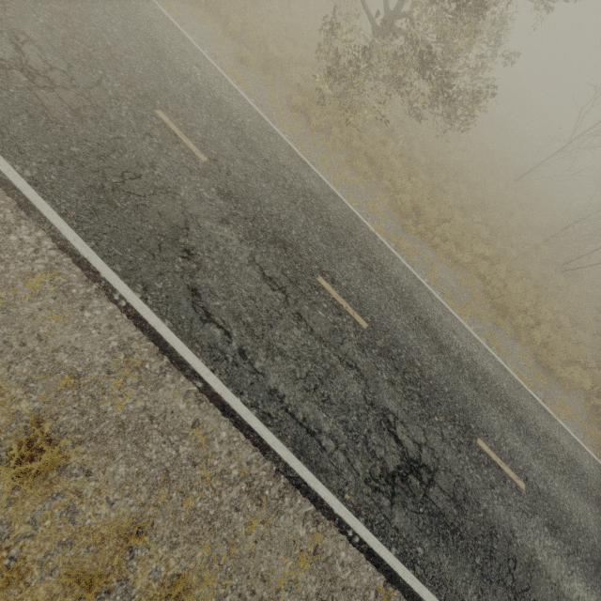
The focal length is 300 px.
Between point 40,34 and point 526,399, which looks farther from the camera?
point 526,399

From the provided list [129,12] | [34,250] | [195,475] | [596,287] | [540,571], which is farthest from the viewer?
[596,287]

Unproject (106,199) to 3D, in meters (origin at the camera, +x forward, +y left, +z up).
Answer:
(5.90, 3.81, 1.98)

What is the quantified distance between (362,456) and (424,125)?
58.9 feet

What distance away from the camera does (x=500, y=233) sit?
588 inches

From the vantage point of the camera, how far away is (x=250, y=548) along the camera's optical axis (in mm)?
4656

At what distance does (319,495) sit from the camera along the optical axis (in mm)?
5371

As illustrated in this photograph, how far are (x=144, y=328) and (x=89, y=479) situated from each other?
7.51 feet

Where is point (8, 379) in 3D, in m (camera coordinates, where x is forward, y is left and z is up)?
(4.21, 4.08, -1.11)

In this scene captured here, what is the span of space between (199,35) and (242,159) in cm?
633

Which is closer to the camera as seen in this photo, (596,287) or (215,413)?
(215,413)

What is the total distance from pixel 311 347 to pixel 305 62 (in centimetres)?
1370

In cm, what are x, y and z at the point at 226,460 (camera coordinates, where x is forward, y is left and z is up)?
(504, 124, -268)

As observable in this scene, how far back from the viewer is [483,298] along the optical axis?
1160cm

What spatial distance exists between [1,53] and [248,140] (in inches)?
211

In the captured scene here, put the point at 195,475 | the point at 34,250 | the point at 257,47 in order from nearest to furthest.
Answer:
1. the point at 195,475
2. the point at 34,250
3. the point at 257,47

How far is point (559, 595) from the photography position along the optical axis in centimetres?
676

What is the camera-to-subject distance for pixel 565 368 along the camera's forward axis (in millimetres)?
12078

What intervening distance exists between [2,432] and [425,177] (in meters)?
16.1

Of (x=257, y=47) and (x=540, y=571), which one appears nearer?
(x=540, y=571)

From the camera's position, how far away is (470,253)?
43.4ft
